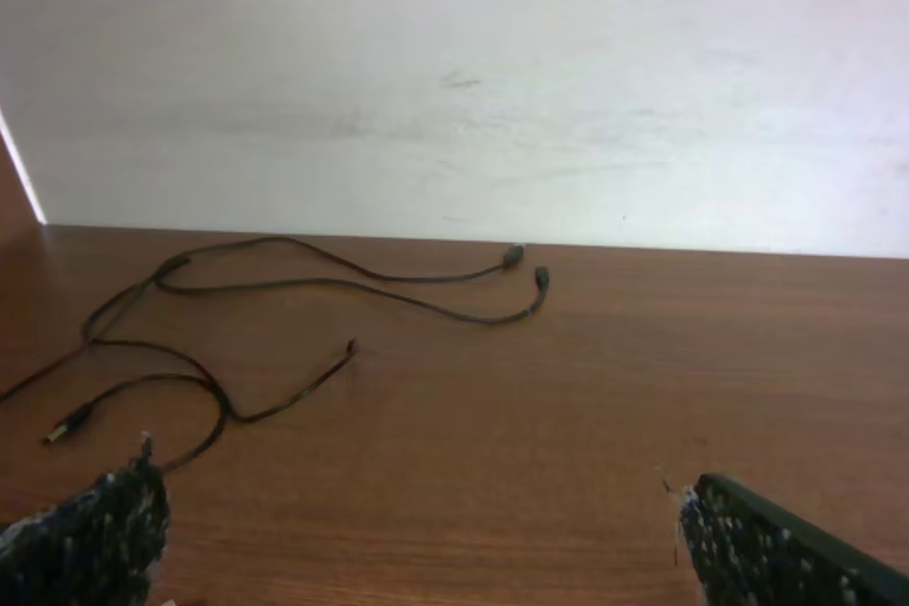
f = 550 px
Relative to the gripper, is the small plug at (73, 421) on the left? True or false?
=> true
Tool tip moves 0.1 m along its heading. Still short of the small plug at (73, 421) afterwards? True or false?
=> true
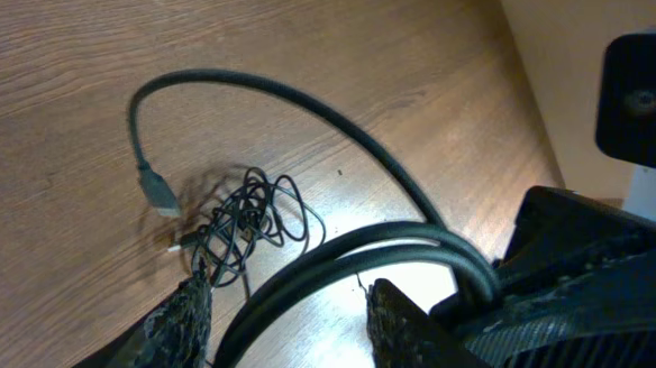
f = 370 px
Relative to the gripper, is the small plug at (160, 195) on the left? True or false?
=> true
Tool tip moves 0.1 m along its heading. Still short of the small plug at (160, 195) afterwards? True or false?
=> true
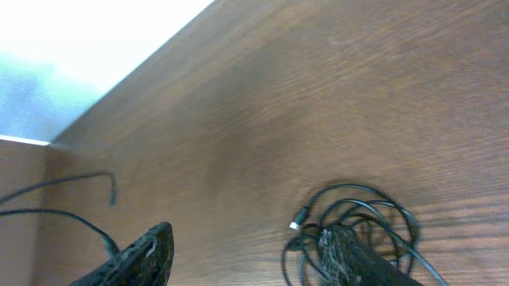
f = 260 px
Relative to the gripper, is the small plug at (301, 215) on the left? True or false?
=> false
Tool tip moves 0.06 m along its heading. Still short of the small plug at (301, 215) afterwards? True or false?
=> true
